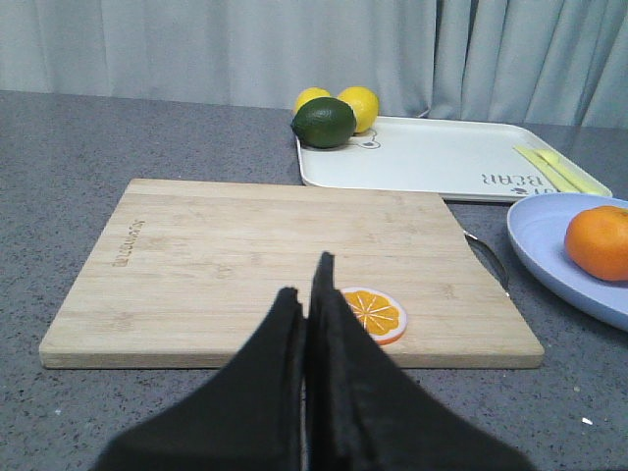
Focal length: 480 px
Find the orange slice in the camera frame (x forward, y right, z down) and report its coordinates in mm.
(343, 47, 72)
